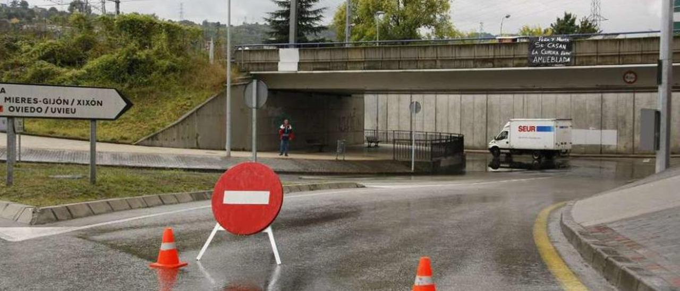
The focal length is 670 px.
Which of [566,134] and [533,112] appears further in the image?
[533,112]

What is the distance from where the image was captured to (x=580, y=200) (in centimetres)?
1420

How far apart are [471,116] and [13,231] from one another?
4979 cm

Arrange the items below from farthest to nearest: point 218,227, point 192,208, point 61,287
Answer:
1. point 192,208
2. point 218,227
3. point 61,287

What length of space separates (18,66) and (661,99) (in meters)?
31.4

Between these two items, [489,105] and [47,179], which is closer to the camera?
[47,179]

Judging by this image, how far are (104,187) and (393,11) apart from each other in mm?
56732

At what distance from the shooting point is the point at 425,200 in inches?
574

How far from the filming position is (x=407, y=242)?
884 cm

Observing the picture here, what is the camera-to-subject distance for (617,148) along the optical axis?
51.1 metres

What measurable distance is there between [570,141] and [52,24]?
3317 centimetres

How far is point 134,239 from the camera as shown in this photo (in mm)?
8641

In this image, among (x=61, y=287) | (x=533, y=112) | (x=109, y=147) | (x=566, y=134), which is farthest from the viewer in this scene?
(x=533, y=112)

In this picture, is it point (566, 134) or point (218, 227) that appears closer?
point (218, 227)

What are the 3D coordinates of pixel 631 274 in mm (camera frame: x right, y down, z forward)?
(2591, 1145, 5984)

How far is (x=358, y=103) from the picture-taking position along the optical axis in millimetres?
50094

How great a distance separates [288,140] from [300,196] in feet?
57.2

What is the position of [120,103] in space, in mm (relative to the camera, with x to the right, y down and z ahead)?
(-4268, -810, 13078)

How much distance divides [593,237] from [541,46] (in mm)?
21654

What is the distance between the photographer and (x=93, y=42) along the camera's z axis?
124 ft

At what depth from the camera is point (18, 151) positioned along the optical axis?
2239 centimetres

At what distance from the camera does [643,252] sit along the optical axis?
23.1ft

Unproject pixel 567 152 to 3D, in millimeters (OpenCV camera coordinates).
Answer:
(15038, 474, 44469)
